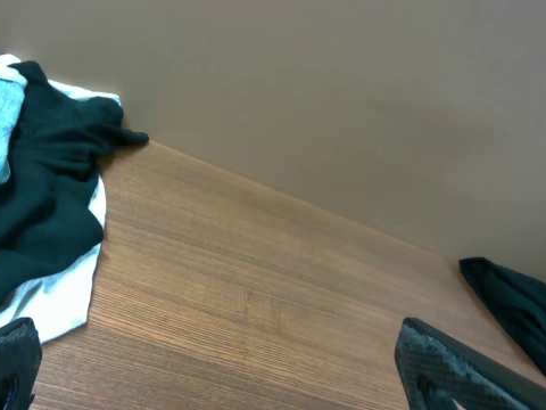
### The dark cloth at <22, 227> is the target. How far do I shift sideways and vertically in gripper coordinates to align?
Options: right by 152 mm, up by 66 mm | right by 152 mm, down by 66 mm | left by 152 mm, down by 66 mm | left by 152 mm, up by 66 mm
left by 152 mm, down by 66 mm

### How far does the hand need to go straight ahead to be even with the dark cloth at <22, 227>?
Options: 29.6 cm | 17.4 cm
17.4 cm

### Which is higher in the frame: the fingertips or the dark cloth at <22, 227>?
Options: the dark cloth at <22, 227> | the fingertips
the dark cloth at <22, 227>

